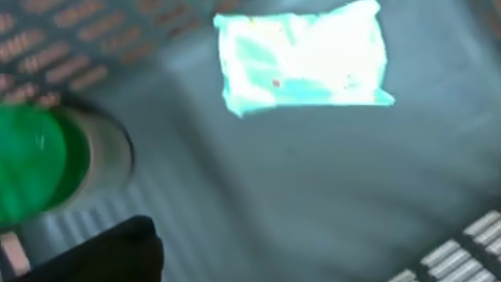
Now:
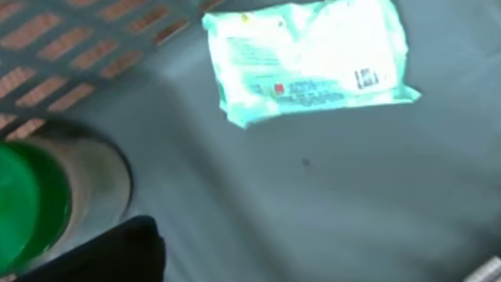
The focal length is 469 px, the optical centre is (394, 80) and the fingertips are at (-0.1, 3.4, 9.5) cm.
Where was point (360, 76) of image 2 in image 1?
[346, 79]
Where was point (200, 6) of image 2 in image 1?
[213, 9]
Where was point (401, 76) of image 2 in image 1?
[380, 83]
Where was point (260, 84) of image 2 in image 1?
[260, 78]
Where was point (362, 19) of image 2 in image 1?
[350, 31]
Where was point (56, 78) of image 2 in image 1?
[82, 59]
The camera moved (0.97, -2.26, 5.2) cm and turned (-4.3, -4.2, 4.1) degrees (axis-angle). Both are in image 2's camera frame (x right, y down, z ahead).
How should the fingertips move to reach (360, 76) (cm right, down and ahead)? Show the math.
Match in image 1: (346, 79)
Lens distortion: small
With the camera's turn undone = (346, 79) rotated by (4.3, 4.2, -4.1) degrees = (379, 46)
Disparity in y = 46 - 76 = -30 px
Pixels from centre = 46 - 80 = -34 px
Depth = (focal length × move down - pixels from centre × move ahead) / disparity = (469 × (-2.26) - (-34) × 5.2) / (-30) = (-1059.94 - (-176.8)) / (-30) = -883.14 / (-30) = 29.4 cm
Right of the camera = (x - centre x) × depth / focal length = (360 - 394) × 29.4 / 469 = -2.1 cm
Down from the camera = (y - centre y) × depth / focal length = (76 - 80) × 29.4 / 469 = -0.3 cm
Offset = (right, down, depth) - fingertips = (-2.1, -0.3, 29.4) - (-0.1, 3.4, 9.5) = (-2.0, -3.7, 19.9) cm
Would the fingertips close on that exact spot? no
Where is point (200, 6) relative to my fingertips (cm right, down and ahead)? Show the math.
Match in image 1: (213, 9)
Lens distortion: small
With the camera's turn undone = (213, 9) rotated by (4.3, 4.2, -4.1) degrees = (244, -13)
Disparity in x = 244 - 200 = 44 px
Pixels from centre = 244 - 394 = -150 px
Depth = (focal length × move right - pixels from centre × move ahead) / disparity = (469 × 0.97 - (-150) × 5.2) / 44 = (454.93 - (-780)) / 44 = 1234.93 / 44 = 28.1 cm
Right of the camera = (x - centre x) × depth / focal length = (200 - 394) × 28.1 / 469 = -11.6 cm
Down from the camera = (y - centre y) × depth / focal length = (6 - 80) × 28.1 / 469 = -4.4 cm
Offset = (right, down, depth) - fingertips = (-11.6, -4.4, 28.1) - (-0.1, 3.4, 9.5) = (-11.5, -7.8, 18.6) cm
Would the fingertips close on that exact spot? no
